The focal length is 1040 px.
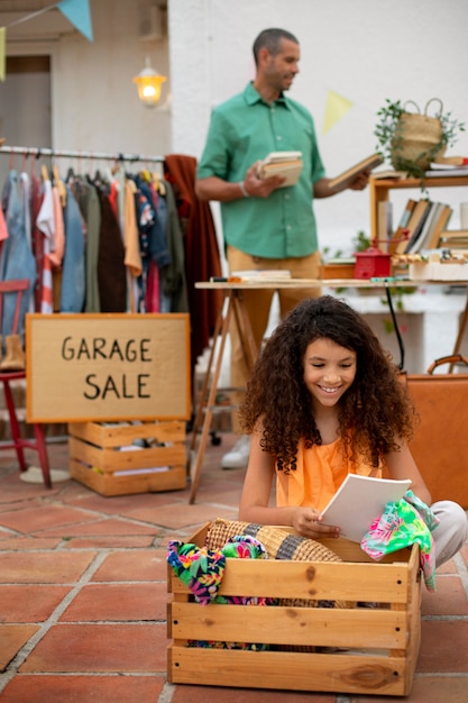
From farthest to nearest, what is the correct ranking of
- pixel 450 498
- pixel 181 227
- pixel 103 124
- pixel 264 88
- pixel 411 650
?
1. pixel 103 124
2. pixel 181 227
3. pixel 264 88
4. pixel 450 498
5. pixel 411 650

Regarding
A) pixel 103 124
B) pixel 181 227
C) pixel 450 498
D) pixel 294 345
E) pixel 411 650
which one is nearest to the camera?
pixel 411 650

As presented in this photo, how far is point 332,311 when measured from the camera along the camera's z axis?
2514mm

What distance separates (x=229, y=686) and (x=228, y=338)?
3783 mm

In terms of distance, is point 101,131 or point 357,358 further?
point 101,131

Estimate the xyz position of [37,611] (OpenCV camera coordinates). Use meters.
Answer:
(-0.51, 0.67, 2.69)

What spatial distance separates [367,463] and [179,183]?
3.11 metres

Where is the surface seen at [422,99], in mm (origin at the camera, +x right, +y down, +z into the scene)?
(1096, -1464, 6051)

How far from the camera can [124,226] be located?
5.17 metres

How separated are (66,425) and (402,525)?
359 cm

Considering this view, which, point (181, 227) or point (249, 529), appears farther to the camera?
point (181, 227)

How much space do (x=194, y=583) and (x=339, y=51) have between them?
15.1 ft

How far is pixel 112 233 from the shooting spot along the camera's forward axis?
512cm

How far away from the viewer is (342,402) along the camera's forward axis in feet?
8.35

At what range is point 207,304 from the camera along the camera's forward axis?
541 cm

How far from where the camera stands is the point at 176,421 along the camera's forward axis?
4.39m

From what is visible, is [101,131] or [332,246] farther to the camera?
[101,131]

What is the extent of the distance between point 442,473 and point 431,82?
3.19m

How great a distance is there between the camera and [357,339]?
2.49 m

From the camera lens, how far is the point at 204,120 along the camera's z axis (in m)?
6.12

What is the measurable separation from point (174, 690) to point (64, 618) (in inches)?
22.8

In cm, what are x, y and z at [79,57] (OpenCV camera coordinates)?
(-120, -228, 807)

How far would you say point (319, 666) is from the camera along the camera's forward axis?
2109mm
